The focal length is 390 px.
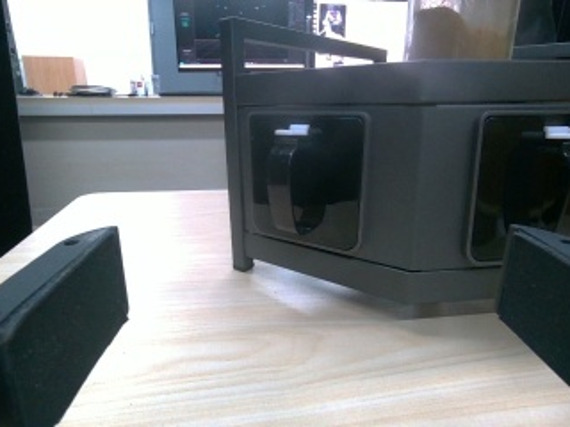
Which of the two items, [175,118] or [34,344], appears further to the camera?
[175,118]

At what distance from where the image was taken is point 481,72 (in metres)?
0.176

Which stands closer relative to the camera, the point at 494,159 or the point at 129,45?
the point at 494,159

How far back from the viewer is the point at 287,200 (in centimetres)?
19.9

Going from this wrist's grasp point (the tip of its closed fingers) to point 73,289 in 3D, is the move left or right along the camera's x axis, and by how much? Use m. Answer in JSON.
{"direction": "left", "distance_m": 0.049}

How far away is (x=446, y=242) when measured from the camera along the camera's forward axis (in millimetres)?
194

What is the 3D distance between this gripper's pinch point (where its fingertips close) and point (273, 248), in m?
0.130

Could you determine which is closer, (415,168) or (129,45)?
(415,168)

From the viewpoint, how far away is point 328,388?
0.521 ft

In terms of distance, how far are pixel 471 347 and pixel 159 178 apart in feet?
5.062

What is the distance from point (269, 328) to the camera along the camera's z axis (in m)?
0.201

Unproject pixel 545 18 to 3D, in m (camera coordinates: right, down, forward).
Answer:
(0.885, -0.663, 1.338)

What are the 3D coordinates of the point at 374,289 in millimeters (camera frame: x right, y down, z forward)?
(48, 40, 208)

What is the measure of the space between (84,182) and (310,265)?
1.542 metres

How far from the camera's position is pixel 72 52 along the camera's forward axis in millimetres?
3366

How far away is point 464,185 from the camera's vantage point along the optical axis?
0.615 ft

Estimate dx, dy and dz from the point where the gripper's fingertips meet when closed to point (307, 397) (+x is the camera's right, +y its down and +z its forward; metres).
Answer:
(0.003, 0.065, 0.039)

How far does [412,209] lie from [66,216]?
0.346 m

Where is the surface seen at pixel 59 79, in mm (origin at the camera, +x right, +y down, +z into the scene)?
(-1994, -1190, 3350)

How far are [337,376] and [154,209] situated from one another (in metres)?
0.314

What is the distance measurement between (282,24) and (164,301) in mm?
1862

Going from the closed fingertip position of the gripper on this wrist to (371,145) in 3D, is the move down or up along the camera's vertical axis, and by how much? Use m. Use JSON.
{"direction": "up", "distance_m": 0.041}

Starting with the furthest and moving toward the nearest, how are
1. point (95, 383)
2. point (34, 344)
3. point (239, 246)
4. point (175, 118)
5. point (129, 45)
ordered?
point (129, 45)
point (175, 118)
point (239, 246)
point (95, 383)
point (34, 344)

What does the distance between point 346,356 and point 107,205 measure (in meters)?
0.342

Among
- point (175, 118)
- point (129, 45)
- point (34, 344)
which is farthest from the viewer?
point (129, 45)

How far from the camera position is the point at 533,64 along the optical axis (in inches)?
7.08

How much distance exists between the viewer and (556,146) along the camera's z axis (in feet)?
0.586
